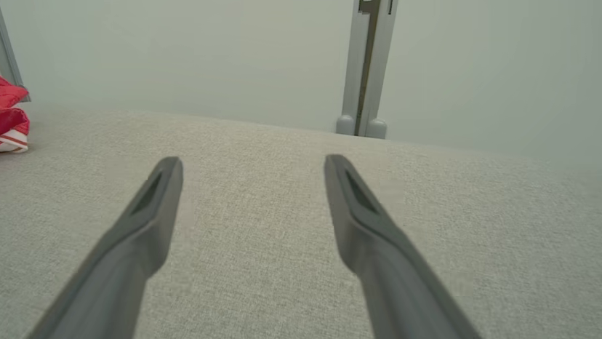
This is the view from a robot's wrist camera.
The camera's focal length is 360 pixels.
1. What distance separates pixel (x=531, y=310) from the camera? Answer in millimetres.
268 mm, roughly.
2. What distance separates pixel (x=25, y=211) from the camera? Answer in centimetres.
The camera is 30.3 cm from pixel (x=25, y=211).
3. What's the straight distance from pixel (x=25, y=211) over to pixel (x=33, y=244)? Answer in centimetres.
approx 5.1 cm
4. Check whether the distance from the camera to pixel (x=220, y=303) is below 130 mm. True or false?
false
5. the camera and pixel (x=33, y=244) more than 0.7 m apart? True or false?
false
